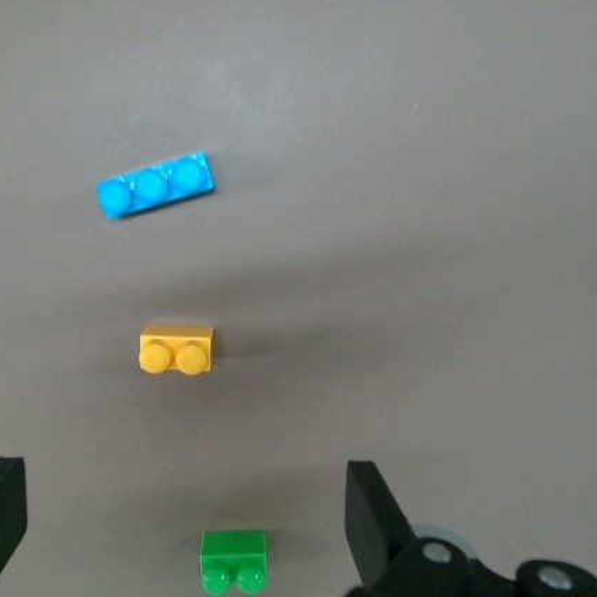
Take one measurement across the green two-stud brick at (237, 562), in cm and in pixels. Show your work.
Real span ≈ 6.3 cm
Opposite edges: (199, 562), (266, 562)
Span in pixels = 266 - 199 = 67 px
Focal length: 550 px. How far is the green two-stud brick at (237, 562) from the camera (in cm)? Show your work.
Distance = focal length · real span / span in pixels = 550 · 6.3 / 67 = 51.7 cm
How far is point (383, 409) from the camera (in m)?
0.518
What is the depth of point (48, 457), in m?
0.535
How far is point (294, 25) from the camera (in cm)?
46.2
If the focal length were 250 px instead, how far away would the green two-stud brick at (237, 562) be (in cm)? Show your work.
Distance = focal length · real span / span in pixels = 250 · 6.3 / 67 = 23.5 cm
